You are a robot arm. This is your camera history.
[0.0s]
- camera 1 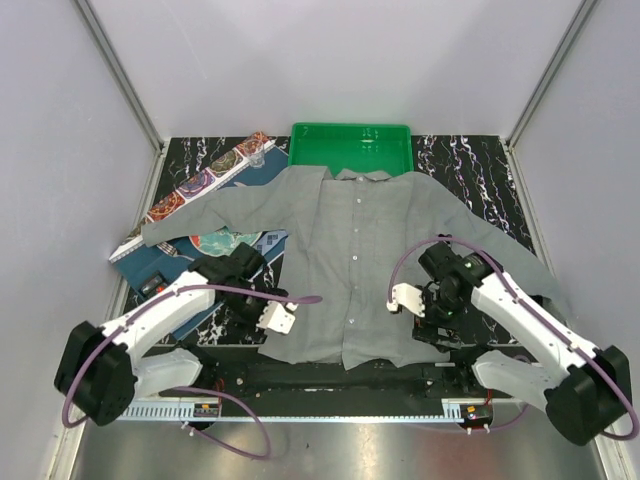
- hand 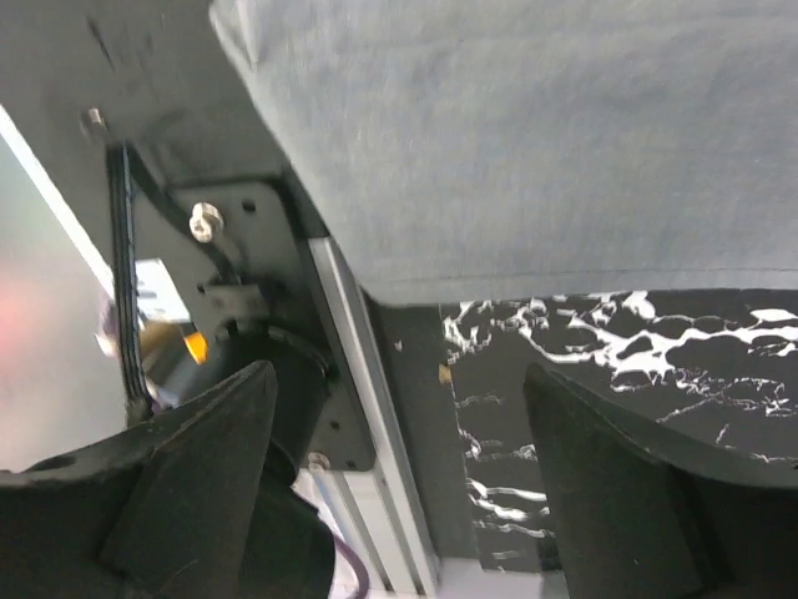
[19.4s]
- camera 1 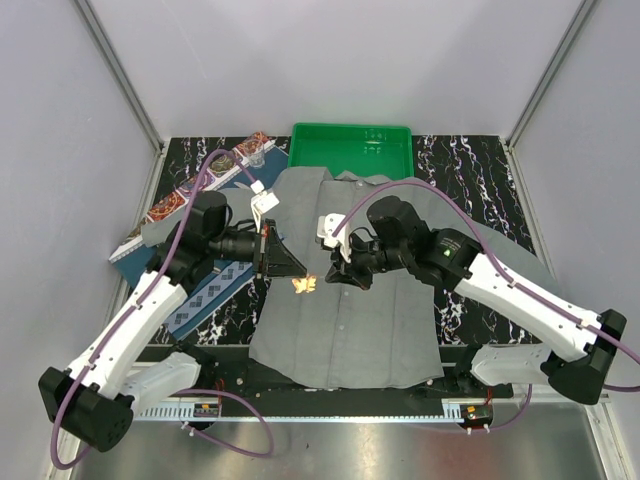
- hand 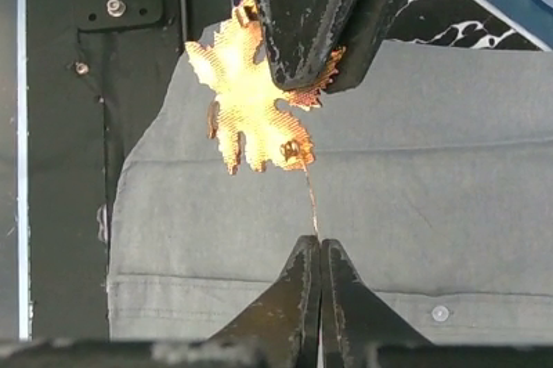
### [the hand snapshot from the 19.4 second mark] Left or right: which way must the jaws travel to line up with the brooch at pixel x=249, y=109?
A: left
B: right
A

